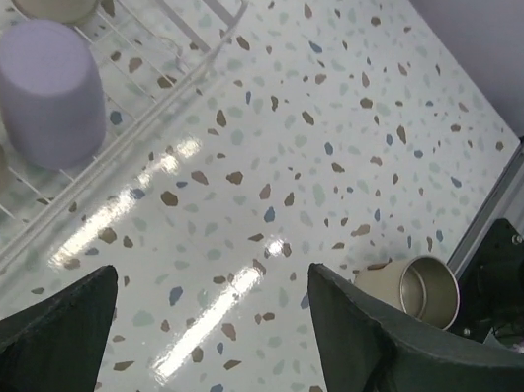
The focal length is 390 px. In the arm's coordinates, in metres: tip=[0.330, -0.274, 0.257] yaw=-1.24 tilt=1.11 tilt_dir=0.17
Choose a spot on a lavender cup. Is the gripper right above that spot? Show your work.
Lavender cup: pixel (48, 89)
Where the gripper would land: (143, 287)
Gap right in the picture ≈ -0.079 m
Gap up in the picture ≈ 0.109 m
Picture right, in the arm's axes = (cos(yaw), sin(yaw)) = (cos(-1.24), sin(-1.24)) = (0.325, -0.946)
Picture up, in the arm's axes = (-sin(yaw), cos(yaw)) = (0.946, 0.325)
Move = gap right × picture right + gap up × picture up = -0.079 × (0.325, -0.946) + 0.109 × (0.946, 0.325) = (0.077, 0.110) m
Goal = tip + move = (0.330, -0.274) + (0.077, 0.110) = (0.407, -0.164) m
Length of the move = √(0.077² + 0.110²) = 0.134 m
Lined up (within 0.02 m)? 0.134 ≥ 0.02, so no
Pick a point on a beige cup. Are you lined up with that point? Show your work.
Beige cup: pixel (418, 286)
Where the gripper would land: (143, 287)
Gap right in the picture ≈ 0.304 m
Gap up in the picture ≈ 0.004 m
Picture right, in the arm's axes = (cos(yaw), sin(yaw)) = (cos(-1.24), sin(-1.24)) = (0.325, -0.946)
Picture up, in the arm's axes = (-sin(yaw), cos(yaw)) = (0.946, 0.325)
Move = gap right × picture right + gap up × picture up = 0.304 × (0.325, -0.946) + 0.004 × (0.946, 0.325) = (0.103, -0.286) m
Goal = tip + move = (0.330, -0.274) + (0.103, -0.286) = (0.433, -0.560) m
Length of the move = √(0.103² + (-0.286)²) = 0.304 m
Lined up (within 0.02 m)? 0.304 ≥ 0.02, so no
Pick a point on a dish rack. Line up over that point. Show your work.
Dish rack: pixel (152, 52)
Where the gripper would land: (143, 287)
Gap right in the picture ≈ -0.006 m (as if seen from straight overhead; perspective puts the point's pixel right of the landing spot)
Gap up in the picture ≈ 0.251 m
Picture right, in the arm's axes = (cos(yaw), sin(yaw)) = (cos(-1.24), sin(-1.24)) = (0.325, -0.946)
Picture up, in the arm's axes = (-sin(yaw), cos(yaw)) = (0.946, 0.325)
Move = gap right × picture right + gap up × picture up = -0.006 × (0.325, -0.946) + 0.251 × (0.946, 0.325) = (0.235, 0.087) m
Goal = tip + move = (0.330, -0.274) + (0.235, 0.087) = (0.565, -0.187) m
Length of the move = √(0.235² + 0.087²) = 0.251 m
Lined up before the move (within 0.02 m)? 0.251 ≥ 0.02, so no
